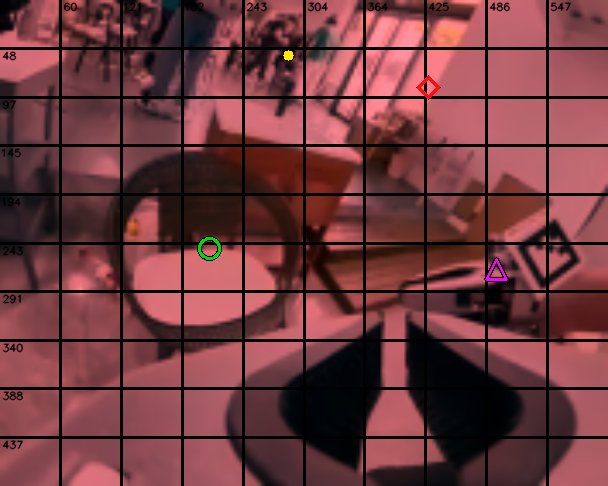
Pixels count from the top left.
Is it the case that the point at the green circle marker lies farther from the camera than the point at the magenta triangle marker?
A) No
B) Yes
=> B
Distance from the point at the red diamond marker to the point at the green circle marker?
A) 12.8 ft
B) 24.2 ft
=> A
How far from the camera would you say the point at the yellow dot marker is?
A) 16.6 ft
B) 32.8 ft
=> A
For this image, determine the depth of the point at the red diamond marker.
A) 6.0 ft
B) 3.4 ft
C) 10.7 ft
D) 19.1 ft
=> C
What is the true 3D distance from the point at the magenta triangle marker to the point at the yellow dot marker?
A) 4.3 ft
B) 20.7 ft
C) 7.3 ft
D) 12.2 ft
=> B
